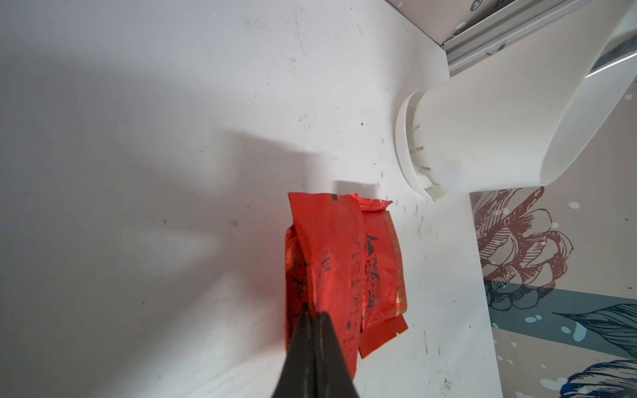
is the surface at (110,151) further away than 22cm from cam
nope

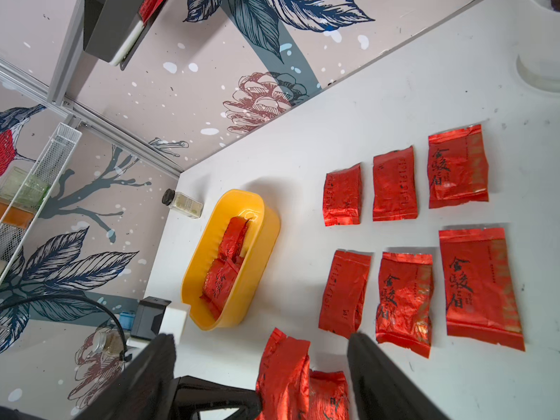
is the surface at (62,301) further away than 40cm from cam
yep

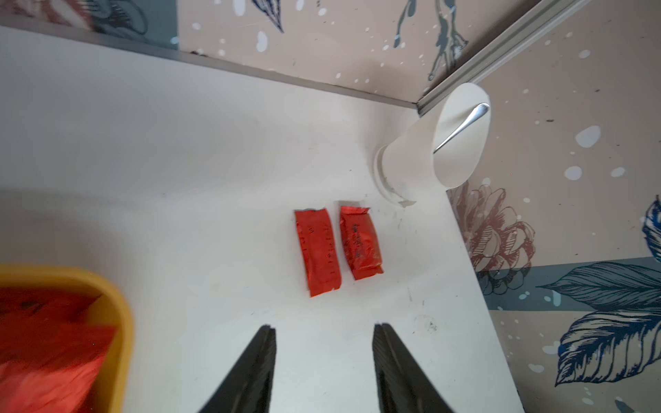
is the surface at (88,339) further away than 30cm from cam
nope

